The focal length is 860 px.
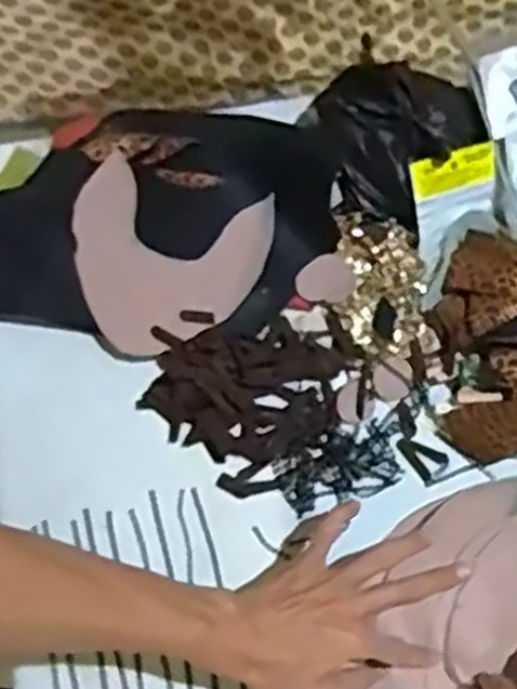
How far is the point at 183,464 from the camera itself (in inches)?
28.08

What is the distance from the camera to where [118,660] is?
25.81 inches

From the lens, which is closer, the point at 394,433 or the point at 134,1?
the point at 394,433

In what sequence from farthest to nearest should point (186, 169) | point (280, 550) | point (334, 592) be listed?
point (186, 169), point (280, 550), point (334, 592)

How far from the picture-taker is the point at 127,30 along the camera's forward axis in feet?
2.809

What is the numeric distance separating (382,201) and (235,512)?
287 millimetres

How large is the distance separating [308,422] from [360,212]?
0.185 m

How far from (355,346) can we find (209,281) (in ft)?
0.447

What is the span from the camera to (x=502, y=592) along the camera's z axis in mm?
649

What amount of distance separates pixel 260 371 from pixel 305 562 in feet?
0.592

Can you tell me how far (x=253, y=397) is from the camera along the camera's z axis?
0.720 meters

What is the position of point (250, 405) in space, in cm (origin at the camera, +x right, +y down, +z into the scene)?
(-0.6, 5.1, 71.6)

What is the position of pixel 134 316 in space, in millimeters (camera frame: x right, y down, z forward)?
(-104, -23, 740)

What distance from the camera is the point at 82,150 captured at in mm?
794

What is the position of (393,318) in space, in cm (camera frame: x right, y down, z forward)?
(11.4, -2.2, 72.7)

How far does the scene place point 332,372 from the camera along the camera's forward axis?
0.733 metres

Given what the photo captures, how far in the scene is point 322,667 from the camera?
22.28 inches

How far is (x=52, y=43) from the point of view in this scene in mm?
869

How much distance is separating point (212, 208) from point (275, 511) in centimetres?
26.9

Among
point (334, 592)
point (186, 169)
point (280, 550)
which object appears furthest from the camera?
point (186, 169)

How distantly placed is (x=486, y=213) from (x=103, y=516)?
15.97 inches

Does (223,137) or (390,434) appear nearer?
(390,434)

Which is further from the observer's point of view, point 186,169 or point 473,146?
point 186,169
